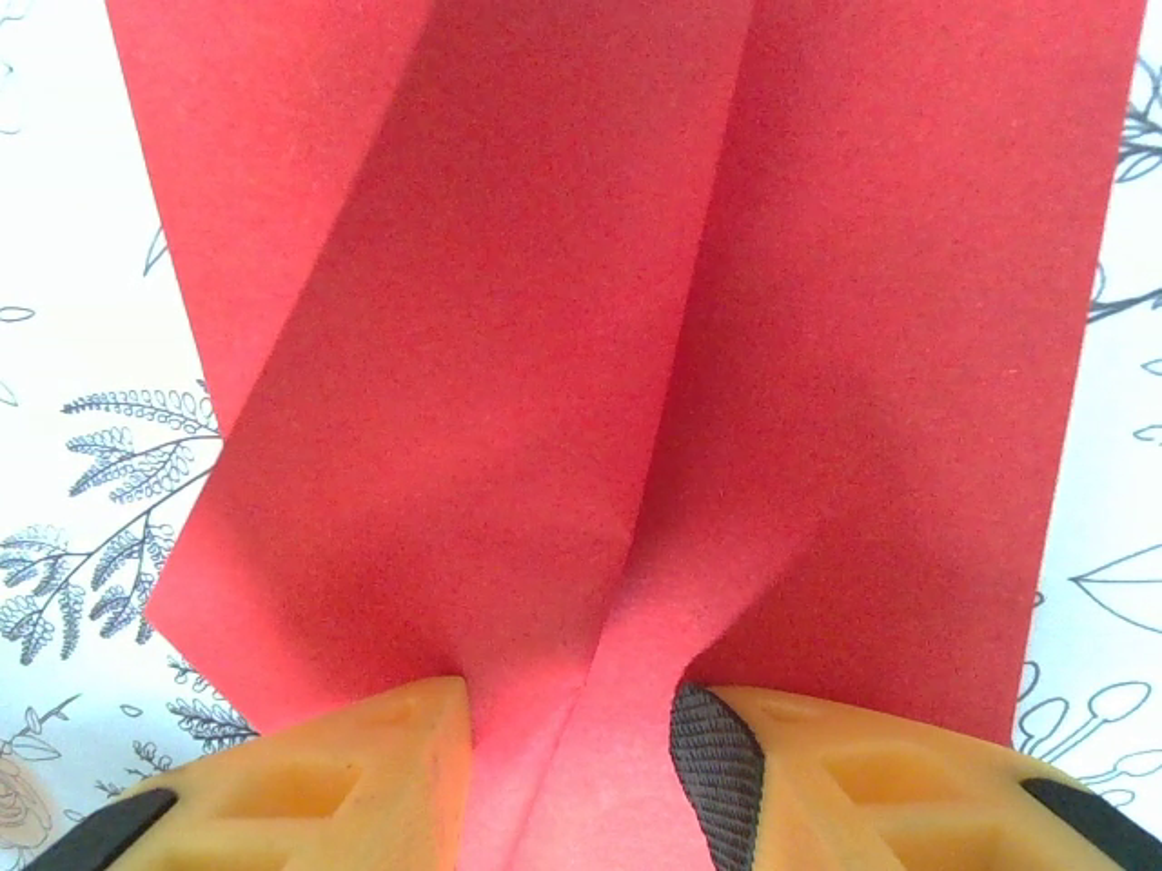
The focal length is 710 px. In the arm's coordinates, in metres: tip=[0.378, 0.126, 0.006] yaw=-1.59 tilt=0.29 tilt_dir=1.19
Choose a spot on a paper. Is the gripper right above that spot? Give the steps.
Paper: pixel (547, 363)
Where the gripper would land: (595, 704)
Offset right in the image ~ -0.004 m
Offset up in the image ~ 0.046 m
Image right, in the arm's axes = (cos(yaw), sin(yaw)) = (cos(-1.59), sin(-1.59)) = (-0.019, -1.000)
Image up, in the arm's axes = (-sin(yaw), cos(yaw)) = (1.000, -0.019)
Move = offset right * image right + offset up * image up = -0.004 * (-0.019, -1.000) + 0.046 * (1.000, -0.019) = (0.046, 0.003) m
Target = tip + move = (0.378, 0.126) + (0.046, 0.003) = (0.424, 0.129) m
Distance to move = sqrt(0.046**2 + 0.003**2) = 0.046 m
Lined up (within 0.02 m)? 0.046 >= 0.02, so no
